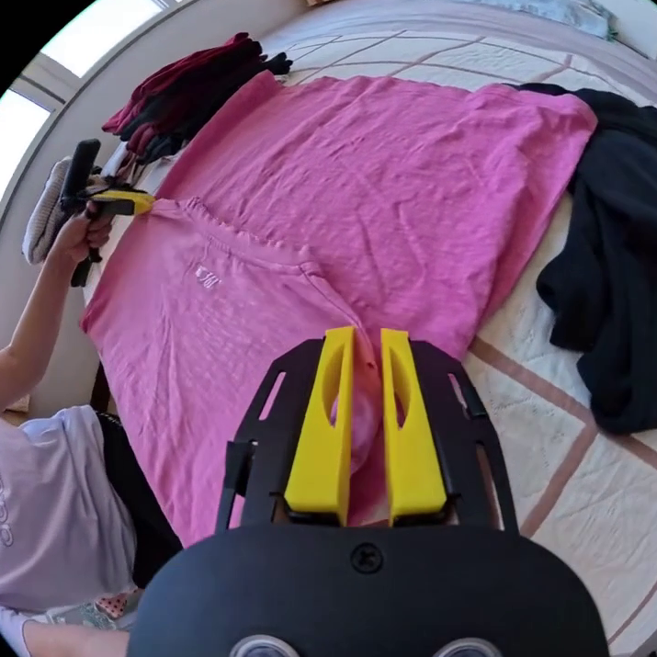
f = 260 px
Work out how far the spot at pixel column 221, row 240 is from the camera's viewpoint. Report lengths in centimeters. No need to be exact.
27 cm
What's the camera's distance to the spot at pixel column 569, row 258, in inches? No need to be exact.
5 in
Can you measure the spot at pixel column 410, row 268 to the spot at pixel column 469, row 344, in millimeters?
71 mm
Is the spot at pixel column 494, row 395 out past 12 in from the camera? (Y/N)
N
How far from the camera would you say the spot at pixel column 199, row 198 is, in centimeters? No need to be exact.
34 cm
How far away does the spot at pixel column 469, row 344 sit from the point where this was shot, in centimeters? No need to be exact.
15 cm
